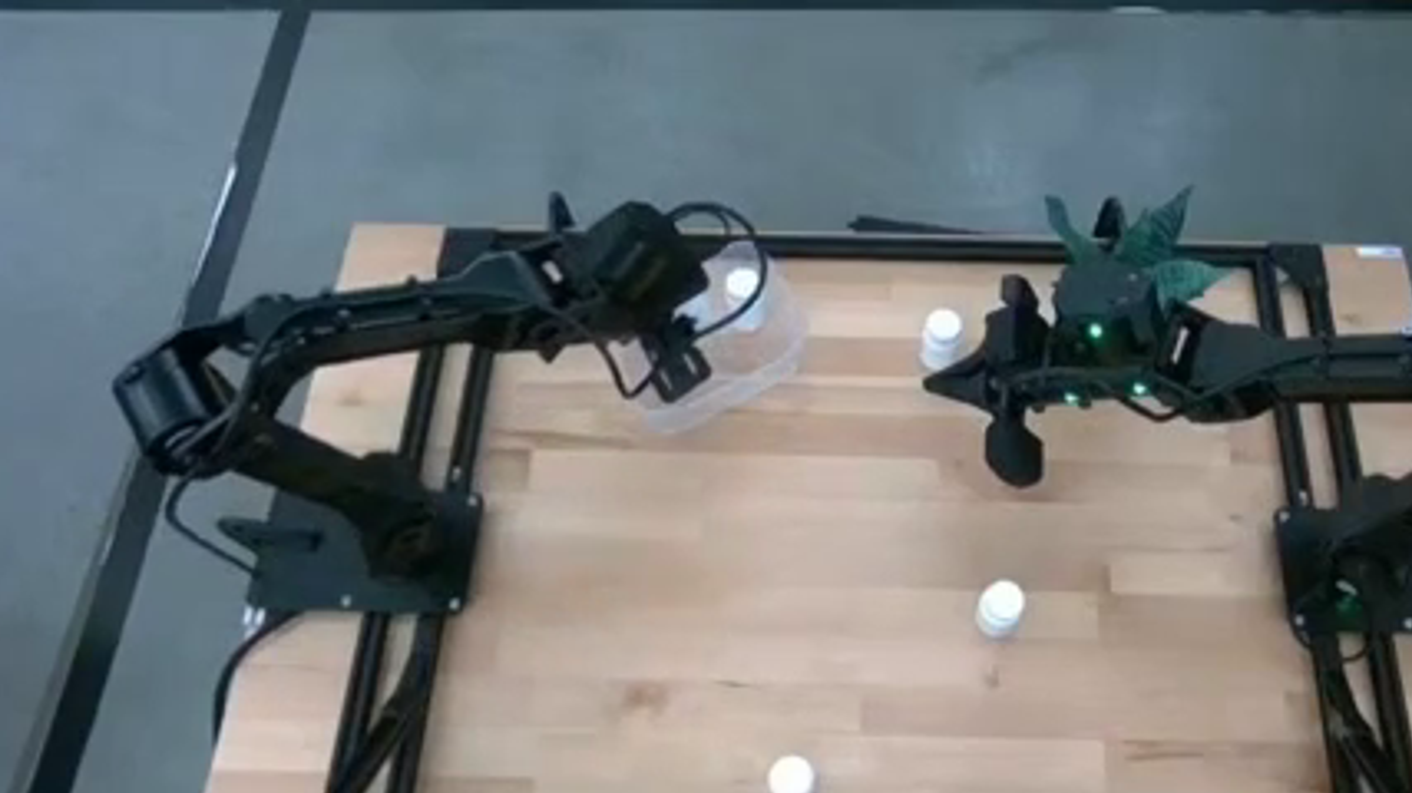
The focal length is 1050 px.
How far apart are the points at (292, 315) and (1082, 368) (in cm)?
58.8
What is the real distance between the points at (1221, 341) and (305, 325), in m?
0.663
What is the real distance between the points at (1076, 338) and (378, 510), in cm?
61.0
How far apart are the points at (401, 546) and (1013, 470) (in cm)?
54.3
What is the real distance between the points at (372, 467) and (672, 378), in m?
0.269
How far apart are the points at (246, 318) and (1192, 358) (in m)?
0.680
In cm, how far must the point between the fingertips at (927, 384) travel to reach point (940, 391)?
1.8
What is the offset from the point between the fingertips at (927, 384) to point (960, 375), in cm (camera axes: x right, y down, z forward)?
2.8, -0.8, -1.9
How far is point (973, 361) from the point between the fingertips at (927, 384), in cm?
5.2
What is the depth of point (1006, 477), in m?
0.893
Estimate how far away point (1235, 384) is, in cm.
79.5
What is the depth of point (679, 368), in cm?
97.5
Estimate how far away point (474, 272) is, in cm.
80.6
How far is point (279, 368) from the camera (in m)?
0.698
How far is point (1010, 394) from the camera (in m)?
0.899
